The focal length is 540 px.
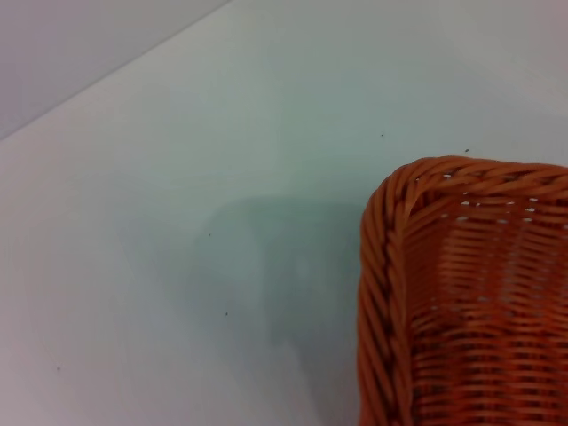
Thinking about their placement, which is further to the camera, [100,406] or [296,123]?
[296,123]

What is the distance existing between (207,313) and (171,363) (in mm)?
28

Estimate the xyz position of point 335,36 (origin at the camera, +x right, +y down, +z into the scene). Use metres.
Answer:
(0.038, -0.120, 0.364)

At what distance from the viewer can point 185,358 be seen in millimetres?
257

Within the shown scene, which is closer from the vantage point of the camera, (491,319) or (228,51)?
(491,319)

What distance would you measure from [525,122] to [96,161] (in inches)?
10.03

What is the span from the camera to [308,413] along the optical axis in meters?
0.24

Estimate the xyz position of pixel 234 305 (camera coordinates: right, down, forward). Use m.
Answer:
(-0.022, 0.045, 0.270)

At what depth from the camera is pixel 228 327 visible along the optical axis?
264 mm

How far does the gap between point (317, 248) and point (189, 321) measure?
75 millimetres

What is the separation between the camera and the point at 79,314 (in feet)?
0.88

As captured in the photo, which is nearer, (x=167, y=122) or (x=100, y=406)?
(x=100, y=406)

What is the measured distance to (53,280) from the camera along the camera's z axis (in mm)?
277

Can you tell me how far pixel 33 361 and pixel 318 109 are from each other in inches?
8.19

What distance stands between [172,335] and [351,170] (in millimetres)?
134

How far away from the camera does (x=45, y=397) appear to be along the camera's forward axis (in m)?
0.25

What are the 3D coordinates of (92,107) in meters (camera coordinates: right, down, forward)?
(-0.114, -0.066, 0.334)

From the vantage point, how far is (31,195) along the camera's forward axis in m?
0.30

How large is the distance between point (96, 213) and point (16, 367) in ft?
0.28

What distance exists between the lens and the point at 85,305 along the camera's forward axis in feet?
0.89

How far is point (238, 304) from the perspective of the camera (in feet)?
0.89
